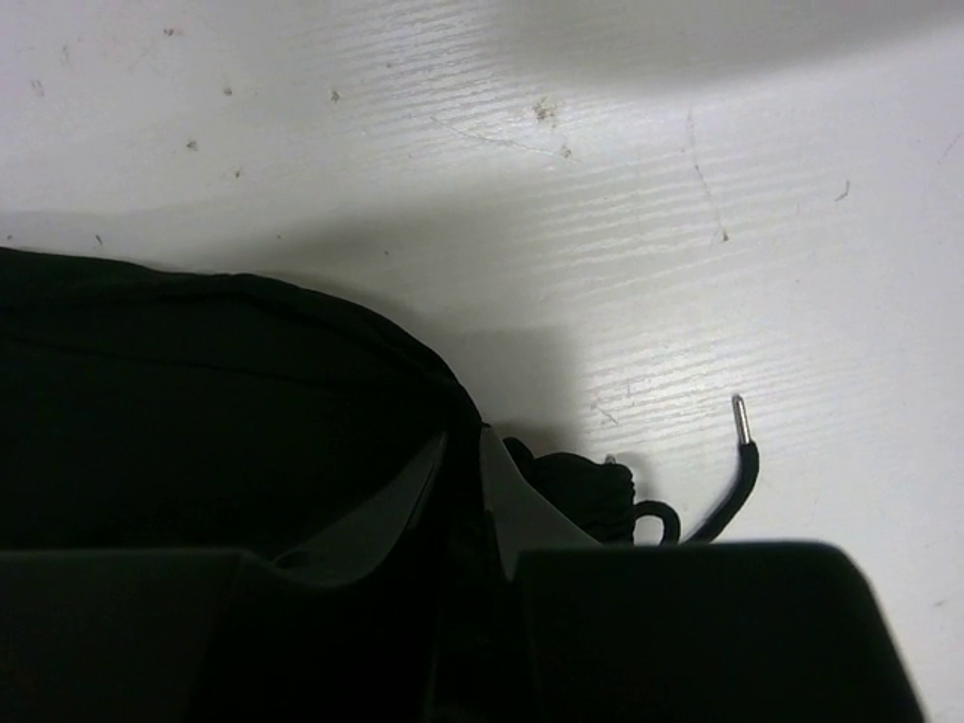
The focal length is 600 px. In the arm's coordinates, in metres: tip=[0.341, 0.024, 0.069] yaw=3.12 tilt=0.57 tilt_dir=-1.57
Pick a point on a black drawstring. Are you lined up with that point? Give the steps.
Black drawstring: at (741, 452)
Going straight down, the gripper lands at: (471, 378)
Error right in the picture: about 0.095 m
Error up in the picture: about -0.030 m
Picture right, in the arm's axes = (cos(yaw), sin(yaw)) = (cos(3.12), sin(3.12)) = (-1.000, 0.022)
Picture up, in the arm's axes = (-sin(yaw), cos(yaw)) = (-0.022, -1.000)
Move = error right * picture right + error up * picture up = 0.095 * (-1.000, 0.022) + (-0.030) * (-0.022, -1.000) = (-0.094, 0.032) m
New position = tip + move = (0.341, 0.024) + (-0.094, 0.032) = (0.247, 0.056) m
Length of the move = sqrt((-0.094)^2 + 0.032^2) = 0.099 m
Lined up (within 0.02 m)? 0.099 >= 0.02, so no
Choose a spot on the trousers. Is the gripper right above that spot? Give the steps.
Trousers: at (196, 392)
Going straight down, the gripper lands at: (471, 378)
Error right in the picture: about -0.088 m
Error up in the picture: about 0.000 m
Picture right, in the arm's axes = (cos(yaw), sin(yaw)) = (cos(3.12), sin(3.12)) = (-1.000, 0.022)
Picture up, in the arm's axes = (-sin(yaw), cos(yaw)) = (-0.022, -1.000)
Move = error right * picture right + error up * picture up = -0.088 * (-1.000, 0.022) + 0.000 * (-0.022, -1.000) = (0.088, -0.002) m
New position = tip + move = (0.341, 0.024) + (0.088, -0.002) = (0.429, 0.022) m
Length of the move = sqrt(0.088^2 + (-0.002)^2) = 0.088 m
Lined up (within 0.02 m)? 0.088 >= 0.02, so no
